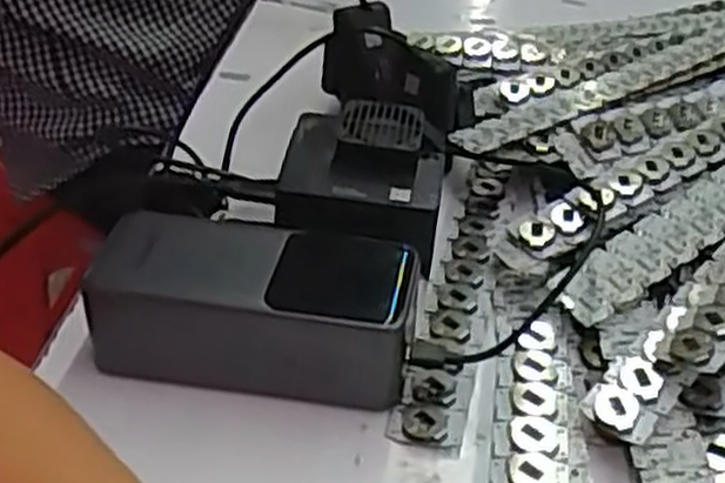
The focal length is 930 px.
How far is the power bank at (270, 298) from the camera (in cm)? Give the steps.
Edges: (84, 284), (411, 331)
Real size ~ 13.9 cm
Size in pixels = sqrt((411 - 84)**2 + (331 - 284)**2) = 330 px
Depth = focal length * real size / size in pixels = 930 * 13.9 / 330 = 39.2 cm
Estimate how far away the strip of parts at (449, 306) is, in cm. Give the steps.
Edges: (478, 161), (424, 447)
Real size ~ 13.8 cm
Size in pixels = sqrt((478 - 424)**2 + (447 - 161)**2) = 291 px
Depth = focal length * real size / size in pixels = 930 * 13.8 / 291 = 44.1 cm
